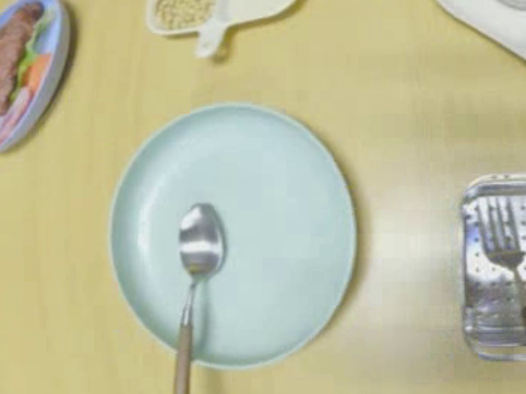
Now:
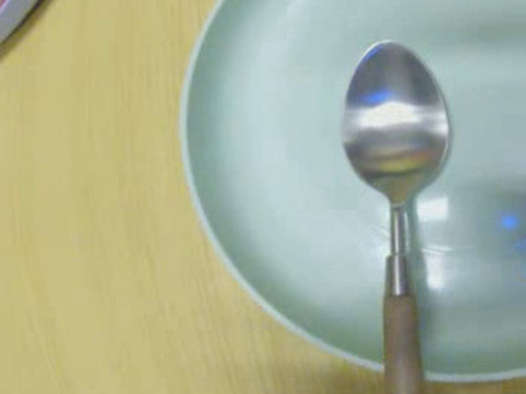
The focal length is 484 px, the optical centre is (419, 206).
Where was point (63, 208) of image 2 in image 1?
[58, 256]
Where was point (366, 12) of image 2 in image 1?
[196, 183]
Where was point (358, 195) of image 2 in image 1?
[185, 277]
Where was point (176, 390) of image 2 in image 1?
[106, 358]
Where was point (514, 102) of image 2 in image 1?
[255, 241]
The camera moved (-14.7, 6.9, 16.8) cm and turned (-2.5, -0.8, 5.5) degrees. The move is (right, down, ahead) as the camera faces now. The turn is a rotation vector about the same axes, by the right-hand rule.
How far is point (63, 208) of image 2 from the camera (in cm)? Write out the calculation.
In image 1: (58, 256)
Lens distortion: too large to triangulate
Depth by eye ≈ 19.8 cm
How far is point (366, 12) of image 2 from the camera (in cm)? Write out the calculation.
In image 1: (196, 183)
Lens distortion: too large to triangulate
Depth by eye ≈ 17.6 cm
